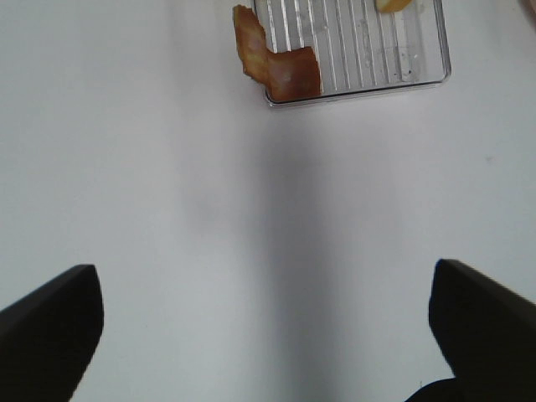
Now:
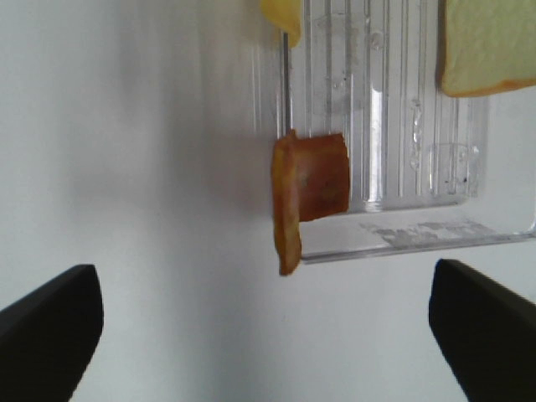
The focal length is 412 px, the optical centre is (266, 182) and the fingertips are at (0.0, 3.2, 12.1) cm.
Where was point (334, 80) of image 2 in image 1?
[301, 13]
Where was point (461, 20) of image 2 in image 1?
out of view
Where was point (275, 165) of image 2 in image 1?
[234, 17]
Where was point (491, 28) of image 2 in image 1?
out of view
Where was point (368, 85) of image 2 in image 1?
[324, 13]
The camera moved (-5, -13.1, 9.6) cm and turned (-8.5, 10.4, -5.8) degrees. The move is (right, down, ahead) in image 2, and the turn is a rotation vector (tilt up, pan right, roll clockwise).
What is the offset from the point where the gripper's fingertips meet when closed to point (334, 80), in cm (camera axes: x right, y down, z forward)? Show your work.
In image 1: (301, 13)
Lens distortion: small
Corrected for the turn = (301, 13) rotated by (8.5, -10.4, 5.8) degrees = (247, -62)
Disparity in y = -62 - 80 = -142 px
Pixels from centre = -62 - 182 = -244 px
Depth = (focal length * move down - pixels from centre * move ahead) / disparity = (412 * (-13.1) - (-244) * 9.6) / (-142) = (-5397.2 - (-2342.4)) / (-142) = -3054.8 / (-142) = 21.5 cm
Right of the camera = (x - centre x) * depth / focal length = (334 - 266) * 21.5 / 412 = 3.5 cm
Down from the camera = (y - centre y) * depth / focal length = (80 - 182) * 21.5 / 412 = -5.3 cm
Offset = (right, down, depth) - fingertips = (3.5, -5.3, 21.5) - (0.0, 3.2, 12.1) = (3.5, -8.5, 9.4) cm
Between the fingers? no
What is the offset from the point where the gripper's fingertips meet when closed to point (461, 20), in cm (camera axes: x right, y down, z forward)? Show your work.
In image 1: out of view, so can't triangulate
Estimated depth ≈ 21.1 cm
Right of the camera = (x - centre x) * depth / focal length = (461 - 266) * 21.1 / 412 = 10.0 cm
Down from the camera = (y - centre y) * depth / focal length = (20 - 182) * 21.1 / 412 = -8.3 cm
Offset = (right, down, depth) - fingertips = (10.0, -8.3, 21.1) - (0.0, 3.2, 12.1) = (10.0, -11.5, 9.0) cm
Between the fingers? no
